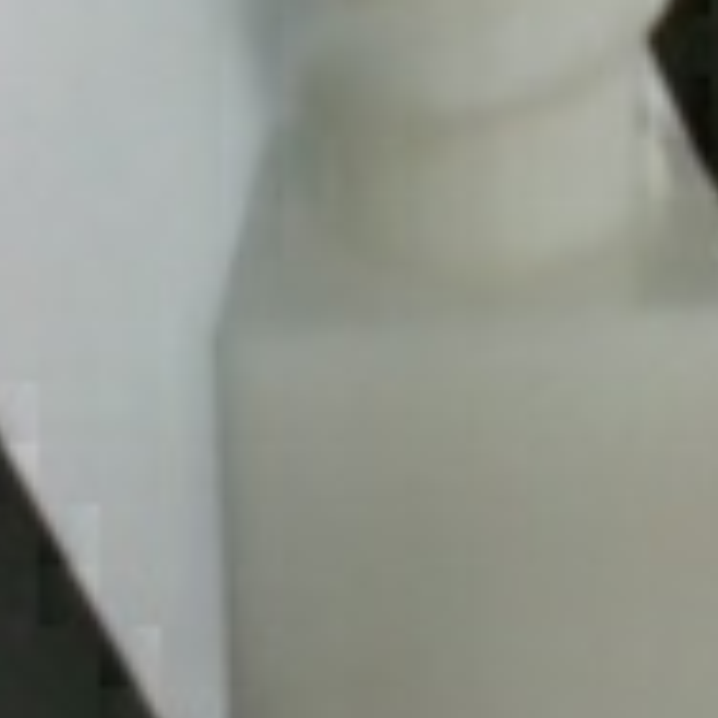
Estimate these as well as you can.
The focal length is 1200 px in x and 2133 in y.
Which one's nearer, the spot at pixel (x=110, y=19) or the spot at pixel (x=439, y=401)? the spot at pixel (x=439, y=401)
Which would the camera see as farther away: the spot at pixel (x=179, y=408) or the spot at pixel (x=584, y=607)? the spot at pixel (x=179, y=408)
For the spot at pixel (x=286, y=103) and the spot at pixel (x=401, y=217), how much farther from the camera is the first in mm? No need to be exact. roughly 27 millimetres
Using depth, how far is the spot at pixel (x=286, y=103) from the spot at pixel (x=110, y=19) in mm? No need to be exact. roughly 14 millimetres
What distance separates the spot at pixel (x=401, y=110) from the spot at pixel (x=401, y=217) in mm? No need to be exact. roughly 3 millimetres
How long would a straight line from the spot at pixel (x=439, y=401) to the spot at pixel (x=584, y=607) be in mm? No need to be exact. roughly 10 millimetres
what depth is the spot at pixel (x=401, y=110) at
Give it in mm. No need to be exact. roughly 65 millimetres
